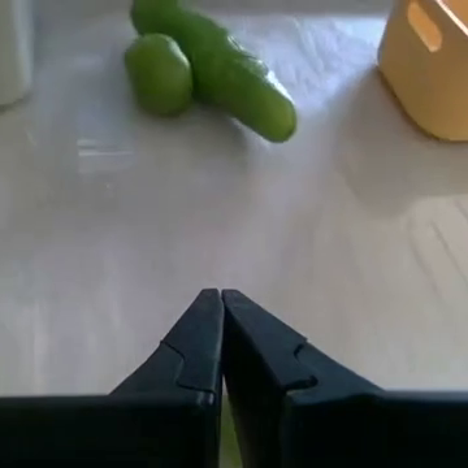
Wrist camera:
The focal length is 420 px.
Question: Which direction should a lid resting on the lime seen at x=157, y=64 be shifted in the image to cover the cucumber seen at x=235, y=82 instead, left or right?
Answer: Right

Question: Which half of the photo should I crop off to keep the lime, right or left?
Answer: Right

